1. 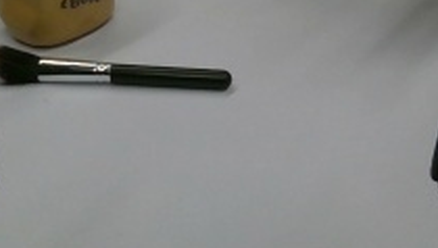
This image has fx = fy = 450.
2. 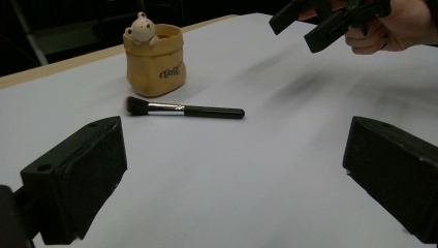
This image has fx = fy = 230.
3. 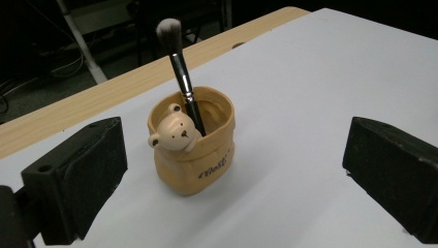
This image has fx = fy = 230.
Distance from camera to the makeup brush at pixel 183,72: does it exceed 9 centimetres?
Yes.
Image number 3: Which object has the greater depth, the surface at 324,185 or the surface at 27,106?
surface at 27,106
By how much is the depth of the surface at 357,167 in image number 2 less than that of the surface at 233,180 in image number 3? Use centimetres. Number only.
15.3
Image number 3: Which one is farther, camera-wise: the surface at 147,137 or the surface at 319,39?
surface at 319,39
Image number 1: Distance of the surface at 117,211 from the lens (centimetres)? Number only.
20.9
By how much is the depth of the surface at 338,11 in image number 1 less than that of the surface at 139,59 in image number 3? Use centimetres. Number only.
111.5
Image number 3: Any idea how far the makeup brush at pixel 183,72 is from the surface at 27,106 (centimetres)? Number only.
156.7
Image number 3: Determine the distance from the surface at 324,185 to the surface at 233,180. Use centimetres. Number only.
9.4
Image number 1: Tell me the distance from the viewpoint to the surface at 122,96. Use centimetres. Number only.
27.2
